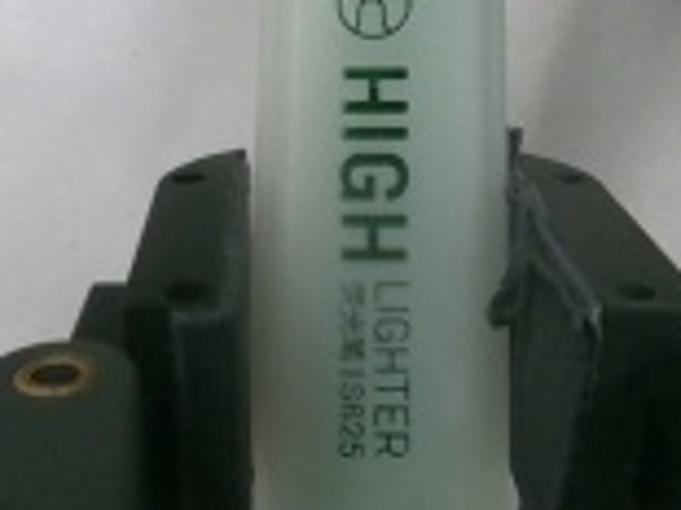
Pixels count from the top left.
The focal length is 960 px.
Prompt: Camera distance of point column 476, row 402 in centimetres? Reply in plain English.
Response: 8.1 cm from the camera.

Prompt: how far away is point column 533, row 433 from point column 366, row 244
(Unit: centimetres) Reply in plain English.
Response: Around 2.1 cm.

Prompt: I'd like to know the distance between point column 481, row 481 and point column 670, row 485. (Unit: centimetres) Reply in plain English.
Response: Best guess: 1.5 cm.

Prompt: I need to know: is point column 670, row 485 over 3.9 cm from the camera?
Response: yes

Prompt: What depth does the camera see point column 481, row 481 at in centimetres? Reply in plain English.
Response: Roughly 8.1 cm.

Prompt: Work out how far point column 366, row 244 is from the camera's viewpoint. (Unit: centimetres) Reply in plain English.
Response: I'd estimate 8.2 cm.

